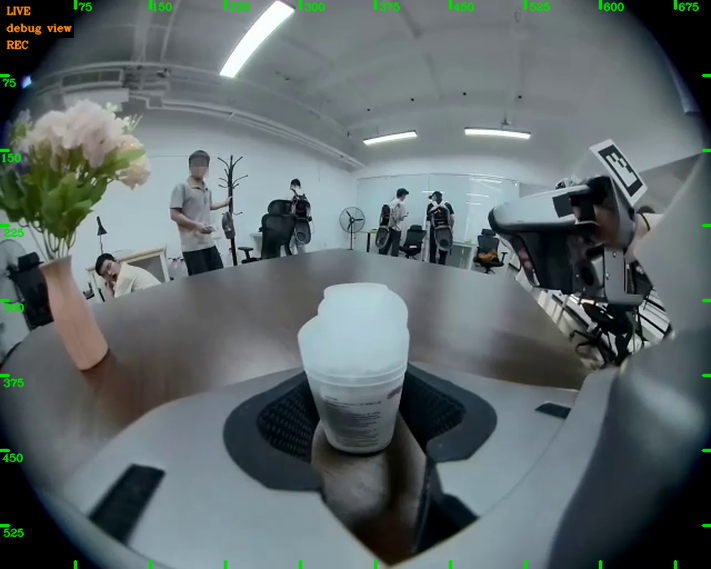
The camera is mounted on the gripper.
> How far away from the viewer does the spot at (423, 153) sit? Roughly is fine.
About 3.5 m.
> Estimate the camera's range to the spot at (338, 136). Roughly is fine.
Depth: 3.5 m.
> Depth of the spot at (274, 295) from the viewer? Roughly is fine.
0.3 m from the camera.
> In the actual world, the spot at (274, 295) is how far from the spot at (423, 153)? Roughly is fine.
Looks like 4.9 m.
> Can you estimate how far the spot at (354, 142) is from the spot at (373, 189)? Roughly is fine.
roughly 1.5 m
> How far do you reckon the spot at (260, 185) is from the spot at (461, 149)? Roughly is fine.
My estimate is 4.5 m.
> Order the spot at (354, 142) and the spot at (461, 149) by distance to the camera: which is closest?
The spot at (461, 149) is in front.
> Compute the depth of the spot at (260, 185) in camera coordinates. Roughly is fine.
That's 2.6 m.
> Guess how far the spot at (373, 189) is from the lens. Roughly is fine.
It's about 4.4 m away.
